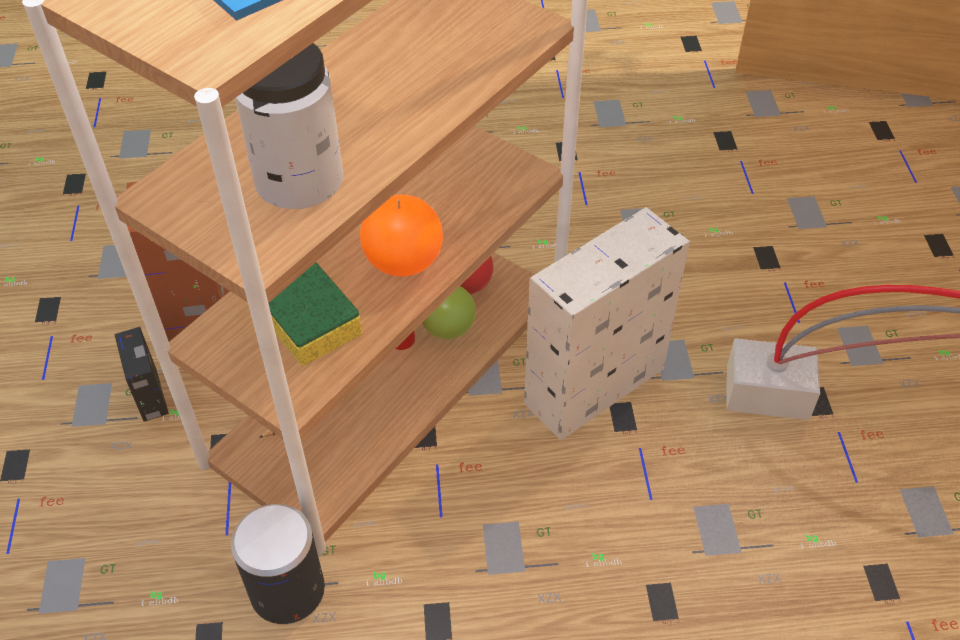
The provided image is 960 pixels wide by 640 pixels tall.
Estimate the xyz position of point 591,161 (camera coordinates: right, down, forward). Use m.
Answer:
(0.151, -0.215, 1.483)

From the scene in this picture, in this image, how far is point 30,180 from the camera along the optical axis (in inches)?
57.69

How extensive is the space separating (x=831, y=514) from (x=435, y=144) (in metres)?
0.575

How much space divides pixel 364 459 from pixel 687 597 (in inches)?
14.20

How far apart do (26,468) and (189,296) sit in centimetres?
25.2

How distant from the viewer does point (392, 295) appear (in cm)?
106.2

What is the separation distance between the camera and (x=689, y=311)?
1312mm

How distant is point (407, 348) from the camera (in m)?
1.259

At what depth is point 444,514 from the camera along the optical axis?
1.138 metres

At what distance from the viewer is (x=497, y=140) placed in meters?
1.206

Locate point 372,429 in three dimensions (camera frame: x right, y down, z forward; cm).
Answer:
(-11.7, 11.9, 118.8)

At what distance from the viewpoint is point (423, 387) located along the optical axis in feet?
4.014

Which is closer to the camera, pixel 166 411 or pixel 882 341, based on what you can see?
pixel 882 341

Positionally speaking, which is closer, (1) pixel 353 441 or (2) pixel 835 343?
(1) pixel 353 441

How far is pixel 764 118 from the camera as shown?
1.538m

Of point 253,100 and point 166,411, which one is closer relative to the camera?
point 253,100

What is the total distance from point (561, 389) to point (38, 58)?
3.317 feet
